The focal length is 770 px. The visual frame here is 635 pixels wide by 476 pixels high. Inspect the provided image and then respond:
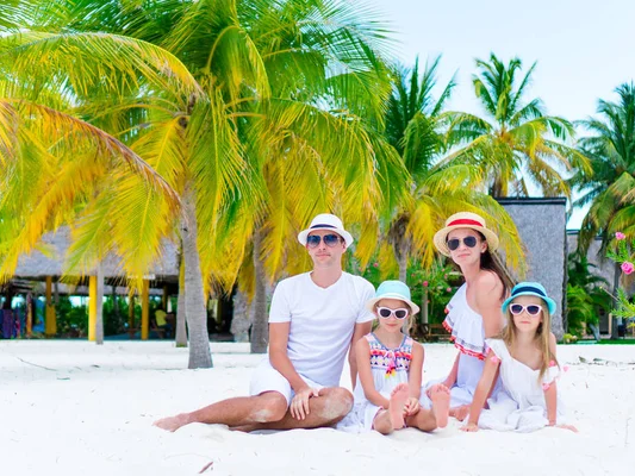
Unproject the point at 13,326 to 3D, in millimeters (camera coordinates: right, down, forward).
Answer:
(-8479, 2478, 21489)

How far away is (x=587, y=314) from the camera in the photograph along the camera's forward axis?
78.4 feet

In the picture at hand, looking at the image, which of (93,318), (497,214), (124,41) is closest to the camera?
(124,41)

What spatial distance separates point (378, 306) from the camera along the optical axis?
4121mm

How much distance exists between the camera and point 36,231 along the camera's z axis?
9.99 m

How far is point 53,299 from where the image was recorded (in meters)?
25.5

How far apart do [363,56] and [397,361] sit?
17.6 feet

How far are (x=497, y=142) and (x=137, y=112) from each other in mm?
12684

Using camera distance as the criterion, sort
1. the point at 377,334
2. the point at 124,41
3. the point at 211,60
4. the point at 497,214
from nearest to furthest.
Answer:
the point at 377,334
the point at 124,41
the point at 211,60
the point at 497,214

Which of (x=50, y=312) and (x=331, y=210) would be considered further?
(x=50, y=312)

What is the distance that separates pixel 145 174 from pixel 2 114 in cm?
143

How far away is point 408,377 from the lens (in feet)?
13.7

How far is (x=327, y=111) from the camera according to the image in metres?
9.12

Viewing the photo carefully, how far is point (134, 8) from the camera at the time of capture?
28.9 feet

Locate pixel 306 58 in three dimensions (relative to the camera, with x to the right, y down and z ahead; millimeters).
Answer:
(-128, -2151, 9190)

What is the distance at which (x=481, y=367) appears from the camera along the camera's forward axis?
4.47 m

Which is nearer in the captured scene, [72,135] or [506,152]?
[72,135]

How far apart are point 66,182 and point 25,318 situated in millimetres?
14275

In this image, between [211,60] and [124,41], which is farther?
[211,60]

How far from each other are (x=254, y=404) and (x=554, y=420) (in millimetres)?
1651

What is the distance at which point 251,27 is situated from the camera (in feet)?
30.4

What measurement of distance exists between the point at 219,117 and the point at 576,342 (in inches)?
686

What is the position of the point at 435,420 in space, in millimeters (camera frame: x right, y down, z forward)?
(619, 960, 4012)
